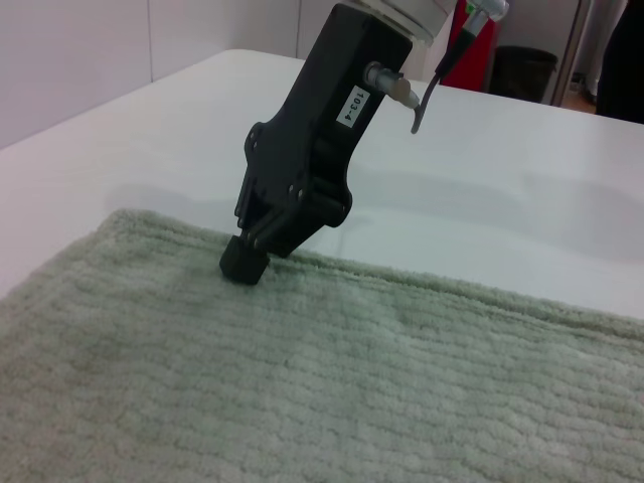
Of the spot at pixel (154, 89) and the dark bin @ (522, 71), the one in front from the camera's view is the spot at pixel (154, 89).
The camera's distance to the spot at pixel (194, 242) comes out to 342 mm.
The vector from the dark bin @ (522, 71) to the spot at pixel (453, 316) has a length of 2483 mm.
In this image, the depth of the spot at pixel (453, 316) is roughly 305 mm.
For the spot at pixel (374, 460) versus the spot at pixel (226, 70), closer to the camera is the spot at pixel (374, 460).
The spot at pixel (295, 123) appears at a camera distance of 274 mm.
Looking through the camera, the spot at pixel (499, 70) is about 2601 mm away.
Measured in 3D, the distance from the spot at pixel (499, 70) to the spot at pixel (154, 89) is 2300 mm.
